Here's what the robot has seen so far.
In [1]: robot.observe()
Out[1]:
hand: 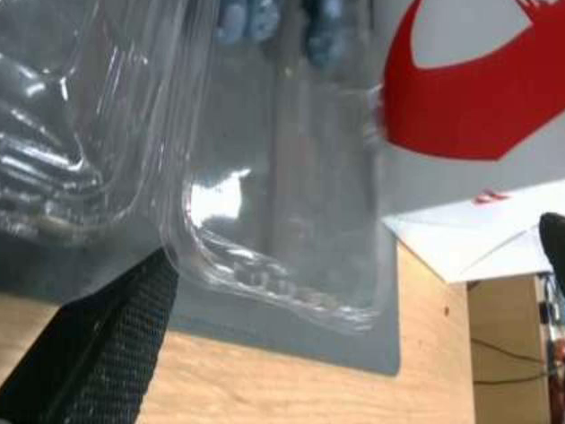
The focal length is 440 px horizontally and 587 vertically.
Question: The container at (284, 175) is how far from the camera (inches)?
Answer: 8.3 in

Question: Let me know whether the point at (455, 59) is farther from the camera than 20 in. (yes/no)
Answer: No

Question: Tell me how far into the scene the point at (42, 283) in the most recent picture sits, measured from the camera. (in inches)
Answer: 4.6 in

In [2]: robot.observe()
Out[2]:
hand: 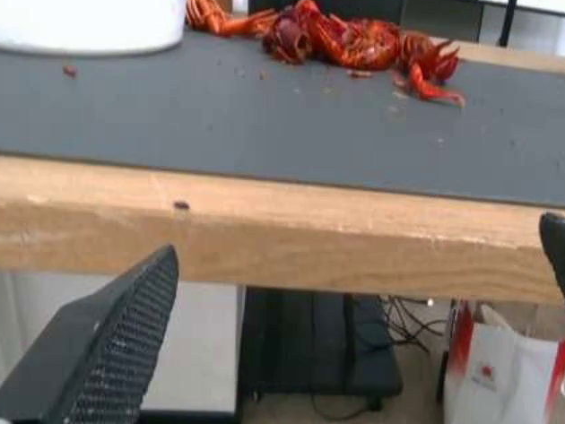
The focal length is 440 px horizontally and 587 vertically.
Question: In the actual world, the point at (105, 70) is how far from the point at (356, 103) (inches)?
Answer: 6.8 in

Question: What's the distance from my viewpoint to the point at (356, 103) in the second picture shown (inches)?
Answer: 12.0 in

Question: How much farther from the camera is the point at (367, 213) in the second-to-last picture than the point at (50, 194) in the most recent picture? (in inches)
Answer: 5.0 in

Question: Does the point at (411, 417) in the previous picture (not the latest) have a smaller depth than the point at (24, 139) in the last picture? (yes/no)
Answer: No

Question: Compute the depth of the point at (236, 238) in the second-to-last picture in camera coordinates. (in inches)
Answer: 7.0 in

